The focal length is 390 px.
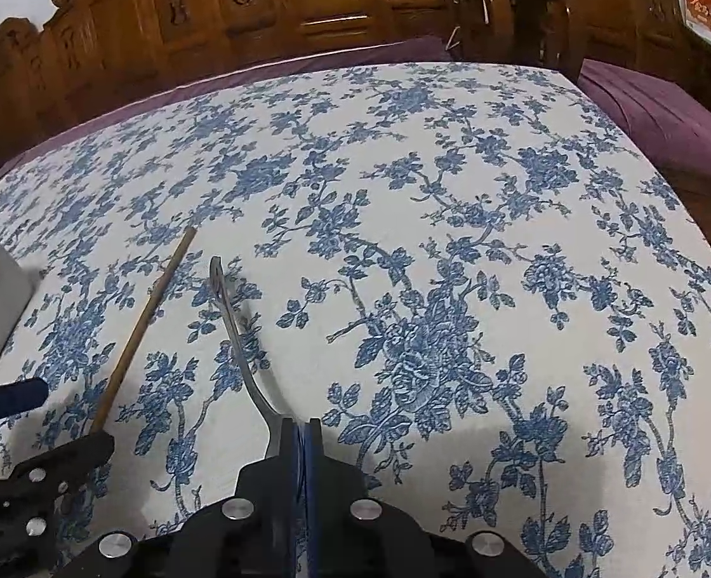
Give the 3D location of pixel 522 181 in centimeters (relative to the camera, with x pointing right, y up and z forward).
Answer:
(12.4, 8.0, 26.2)

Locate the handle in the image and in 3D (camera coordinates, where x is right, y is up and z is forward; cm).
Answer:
(226, 312), at (-7.1, -1.2, 20.8)

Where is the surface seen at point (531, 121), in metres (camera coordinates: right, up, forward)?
(0.175, 0.165, 0.331)

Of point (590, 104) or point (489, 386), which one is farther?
point (590, 104)

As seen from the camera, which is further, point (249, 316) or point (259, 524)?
point (249, 316)

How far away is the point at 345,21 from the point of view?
0.93 metres

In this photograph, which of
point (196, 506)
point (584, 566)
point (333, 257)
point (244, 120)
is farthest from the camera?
point (244, 120)

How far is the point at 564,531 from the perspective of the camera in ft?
0.38

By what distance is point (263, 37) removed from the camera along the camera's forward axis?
972 mm

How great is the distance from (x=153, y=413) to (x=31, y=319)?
179mm

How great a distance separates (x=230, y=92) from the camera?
0.50 metres

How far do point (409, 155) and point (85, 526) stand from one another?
0.33m

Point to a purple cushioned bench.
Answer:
(684, 129)

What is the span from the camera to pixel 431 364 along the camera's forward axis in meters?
0.17

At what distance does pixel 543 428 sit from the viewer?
0.15 meters

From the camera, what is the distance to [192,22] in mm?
942

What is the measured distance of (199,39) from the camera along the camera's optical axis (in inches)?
38.39

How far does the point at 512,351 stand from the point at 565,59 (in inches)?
23.47

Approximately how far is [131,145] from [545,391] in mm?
526
